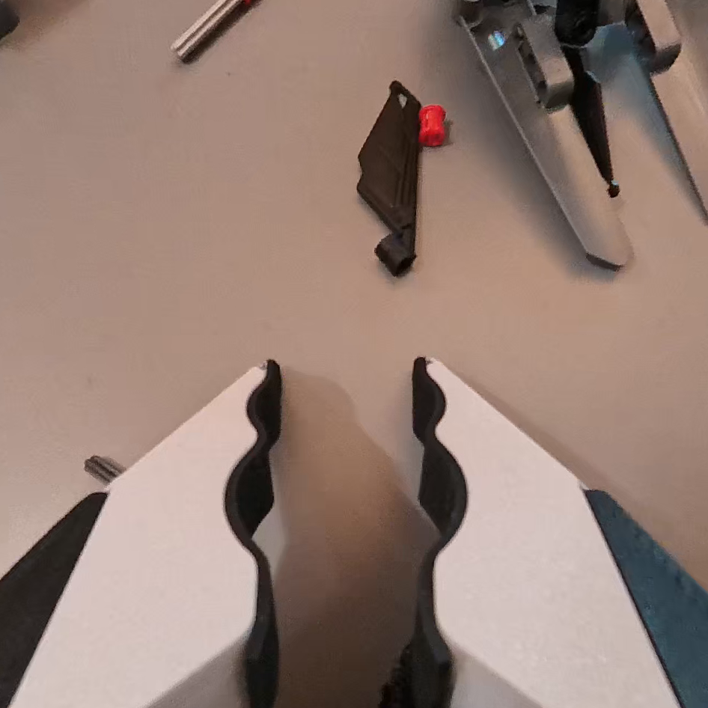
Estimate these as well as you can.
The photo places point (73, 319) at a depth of 163 millimetres.
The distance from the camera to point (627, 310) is 159 millimetres.
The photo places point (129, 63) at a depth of 191 millimetres.
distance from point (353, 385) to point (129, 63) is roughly 120 millimetres
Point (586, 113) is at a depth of 167 millimetres.
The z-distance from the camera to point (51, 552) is 79 millimetres.
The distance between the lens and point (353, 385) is 154 millimetres.
